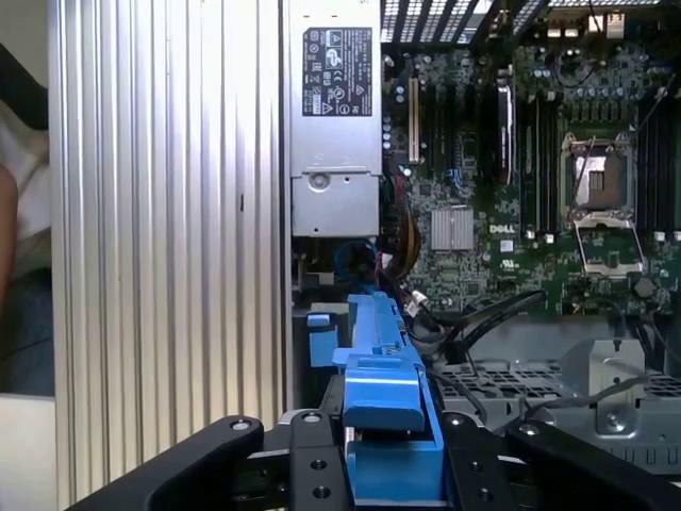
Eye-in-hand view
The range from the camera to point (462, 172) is 17 in.
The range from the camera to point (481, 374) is 17 in.
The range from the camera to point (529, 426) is 5 in.
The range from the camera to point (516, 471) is 4 in.
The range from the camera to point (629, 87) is 17 in.
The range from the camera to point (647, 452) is 15 in.
